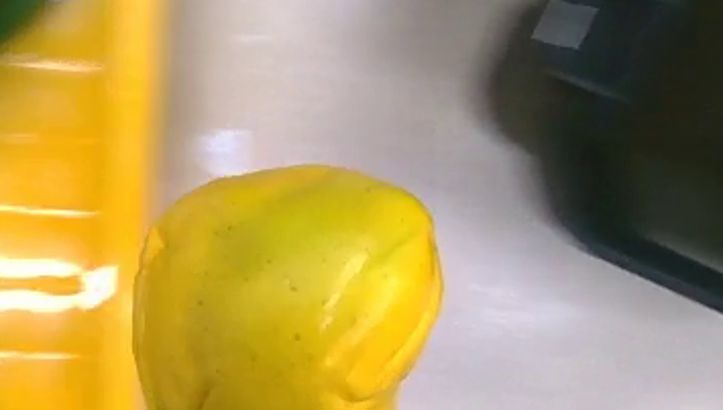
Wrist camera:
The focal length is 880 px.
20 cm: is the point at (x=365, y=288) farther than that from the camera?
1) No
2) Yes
1) No

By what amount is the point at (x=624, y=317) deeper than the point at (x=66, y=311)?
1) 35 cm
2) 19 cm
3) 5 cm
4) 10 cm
3) 5 cm

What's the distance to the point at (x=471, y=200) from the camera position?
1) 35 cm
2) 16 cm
1) 35 cm

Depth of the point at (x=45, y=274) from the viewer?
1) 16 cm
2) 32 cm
2) 32 cm

